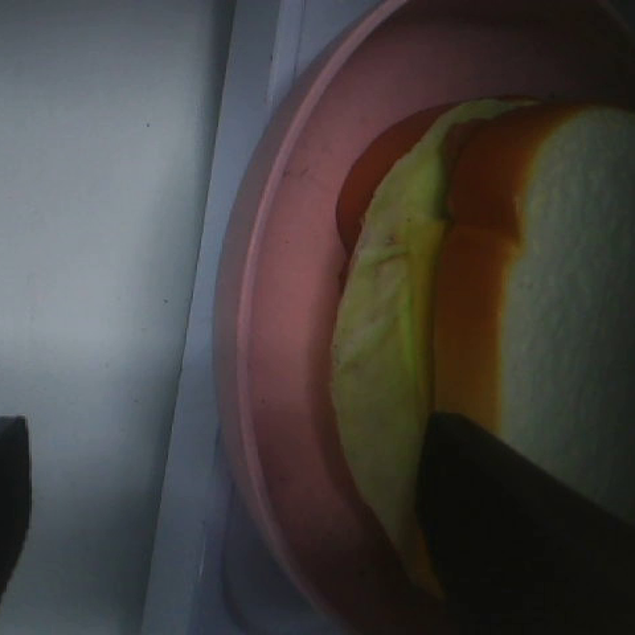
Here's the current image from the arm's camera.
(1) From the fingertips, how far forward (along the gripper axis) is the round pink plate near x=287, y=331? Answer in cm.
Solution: 6 cm
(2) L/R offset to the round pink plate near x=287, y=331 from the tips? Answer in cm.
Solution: Right by 2 cm
